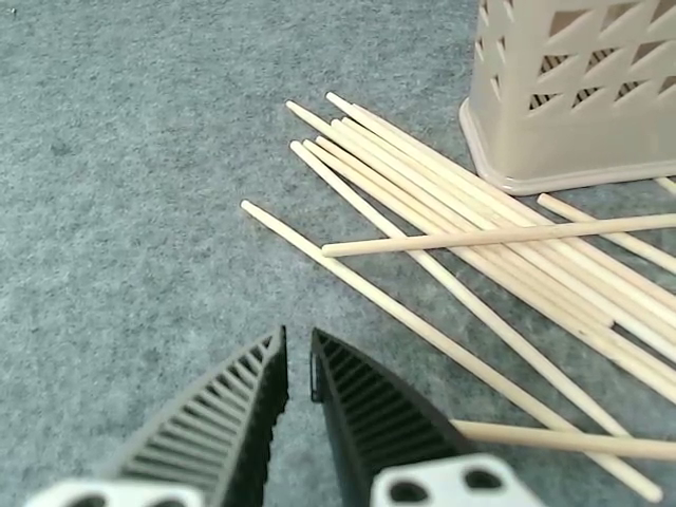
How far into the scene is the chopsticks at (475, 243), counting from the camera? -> 19.6cm.
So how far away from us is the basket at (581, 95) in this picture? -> 18.1cm.
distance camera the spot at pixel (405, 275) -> 19.5cm.
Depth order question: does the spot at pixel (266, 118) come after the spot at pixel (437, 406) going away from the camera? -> Yes.
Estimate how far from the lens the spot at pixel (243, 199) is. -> 22.6cm.
